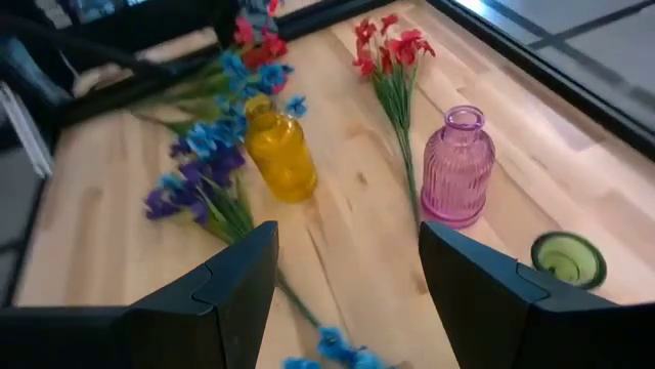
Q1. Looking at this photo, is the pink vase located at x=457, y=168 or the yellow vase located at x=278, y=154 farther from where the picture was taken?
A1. It would be the yellow vase.

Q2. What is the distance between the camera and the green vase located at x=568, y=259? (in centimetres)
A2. The depth is 18.8 centimetres.

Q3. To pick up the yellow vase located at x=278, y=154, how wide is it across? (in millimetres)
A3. 59 millimetres wide.

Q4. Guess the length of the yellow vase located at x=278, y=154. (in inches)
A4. My estimate is 5.2 inches.

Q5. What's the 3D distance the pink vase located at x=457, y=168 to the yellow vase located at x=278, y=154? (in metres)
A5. That's roughly 0.174 metres.

